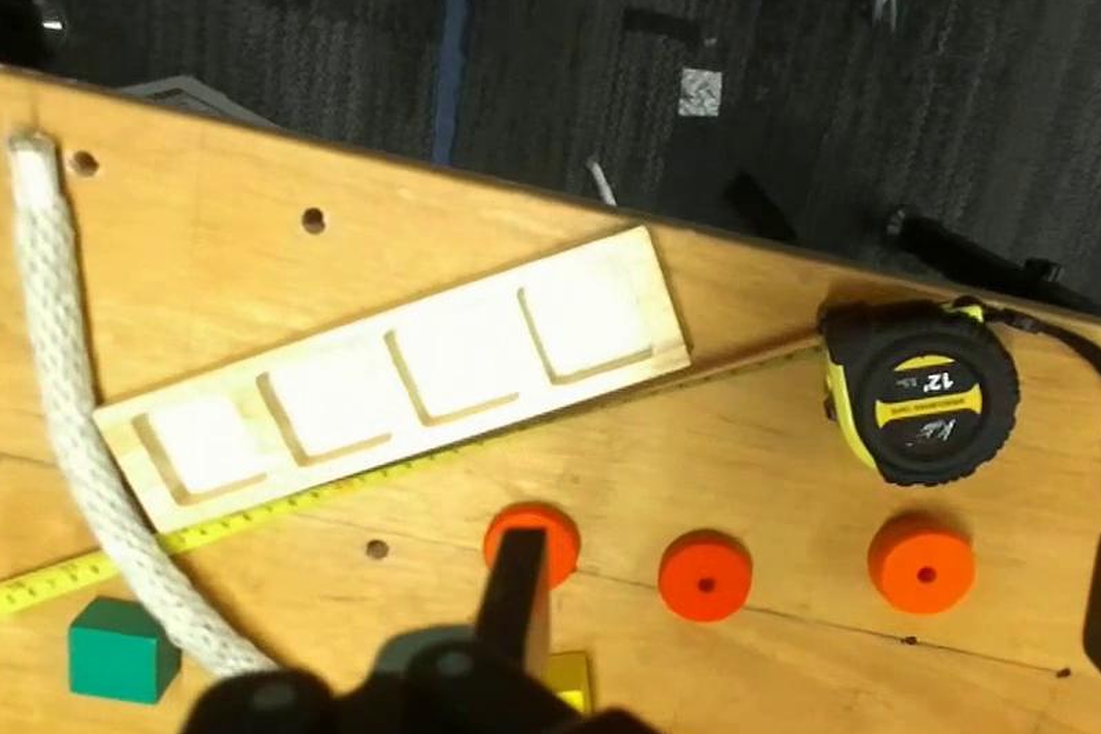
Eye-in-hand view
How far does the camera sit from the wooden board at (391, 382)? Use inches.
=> Maybe 14.7 in.
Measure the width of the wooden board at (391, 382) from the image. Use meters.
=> Roughly 0.055 m.
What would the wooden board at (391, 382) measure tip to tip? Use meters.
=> Around 0.213 m long.
